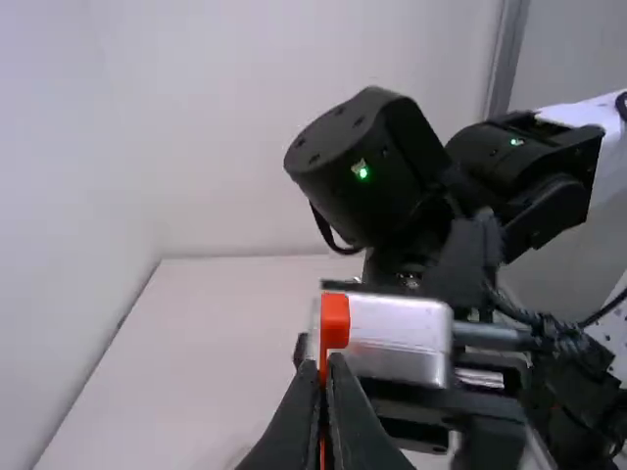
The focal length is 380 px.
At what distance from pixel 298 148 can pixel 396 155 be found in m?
0.053

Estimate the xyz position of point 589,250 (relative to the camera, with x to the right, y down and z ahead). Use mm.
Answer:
(687, 29, 973)

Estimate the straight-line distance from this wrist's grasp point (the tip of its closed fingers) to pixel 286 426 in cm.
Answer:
3.4

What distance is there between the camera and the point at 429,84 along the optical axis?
802 mm

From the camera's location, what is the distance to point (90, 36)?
2.367ft

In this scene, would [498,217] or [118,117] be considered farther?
[118,117]

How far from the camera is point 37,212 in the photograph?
564mm

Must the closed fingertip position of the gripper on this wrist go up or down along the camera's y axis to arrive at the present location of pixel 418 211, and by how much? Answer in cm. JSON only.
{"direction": "up", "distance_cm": 4.9}

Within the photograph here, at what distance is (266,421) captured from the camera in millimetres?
565

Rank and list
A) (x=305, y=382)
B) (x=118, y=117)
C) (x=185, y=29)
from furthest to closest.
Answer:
(x=118, y=117) → (x=185, y=29) → (x=305, y=382)

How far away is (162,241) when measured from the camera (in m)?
0.966

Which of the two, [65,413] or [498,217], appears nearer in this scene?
[498,217]

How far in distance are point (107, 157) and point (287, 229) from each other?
0.422 metres

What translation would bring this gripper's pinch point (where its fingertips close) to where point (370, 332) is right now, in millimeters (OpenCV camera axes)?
(14, -7, 16)

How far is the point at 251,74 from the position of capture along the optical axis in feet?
2.574

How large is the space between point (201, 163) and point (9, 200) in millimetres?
406

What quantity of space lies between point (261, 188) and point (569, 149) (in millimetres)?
752

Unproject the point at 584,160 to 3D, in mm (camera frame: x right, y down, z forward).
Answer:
(152, -46, 220)

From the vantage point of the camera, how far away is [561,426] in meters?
0.452

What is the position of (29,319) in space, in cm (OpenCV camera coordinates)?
(-41.6, 11.5, 53.8)

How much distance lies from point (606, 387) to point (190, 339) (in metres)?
0.634

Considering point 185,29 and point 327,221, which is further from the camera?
point 185,29

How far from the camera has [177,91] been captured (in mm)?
796

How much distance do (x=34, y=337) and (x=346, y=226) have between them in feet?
1.856

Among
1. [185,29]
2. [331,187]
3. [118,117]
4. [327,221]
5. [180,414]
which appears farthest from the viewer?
[118,117]

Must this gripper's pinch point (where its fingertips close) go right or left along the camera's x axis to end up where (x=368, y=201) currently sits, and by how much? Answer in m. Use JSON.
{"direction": "right", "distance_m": 0.023}

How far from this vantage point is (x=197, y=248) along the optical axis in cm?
98.1
